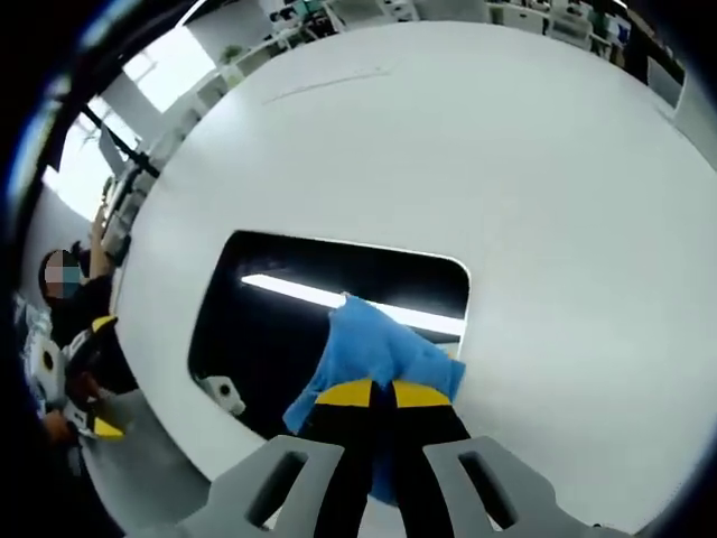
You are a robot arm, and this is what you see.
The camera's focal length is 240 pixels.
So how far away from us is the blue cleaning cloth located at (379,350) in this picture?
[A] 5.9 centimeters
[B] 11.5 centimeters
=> B
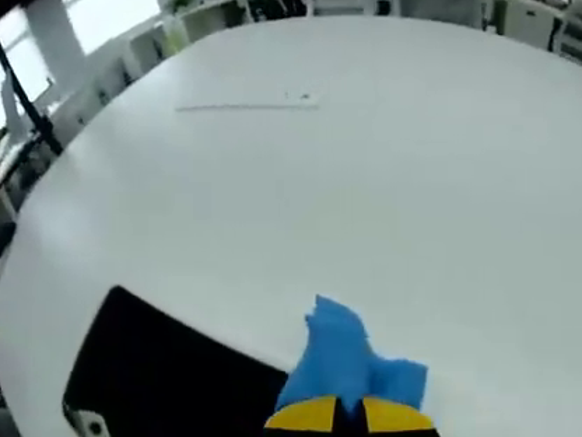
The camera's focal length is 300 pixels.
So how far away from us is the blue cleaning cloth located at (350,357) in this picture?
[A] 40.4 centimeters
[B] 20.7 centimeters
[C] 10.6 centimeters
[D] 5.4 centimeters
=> C
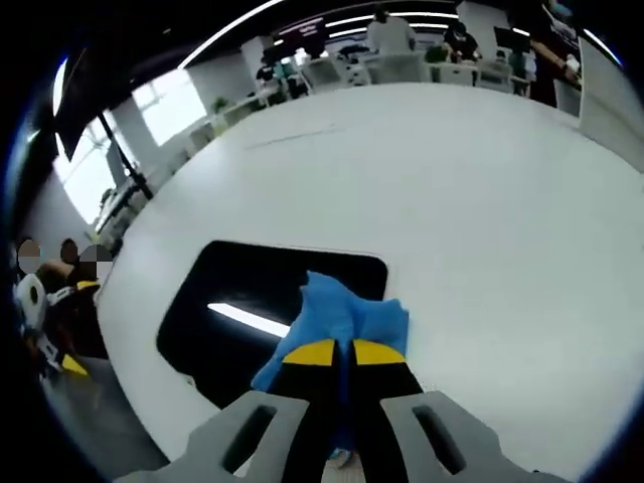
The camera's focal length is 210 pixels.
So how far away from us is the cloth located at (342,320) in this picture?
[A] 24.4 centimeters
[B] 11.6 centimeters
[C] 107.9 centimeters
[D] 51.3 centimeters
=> B
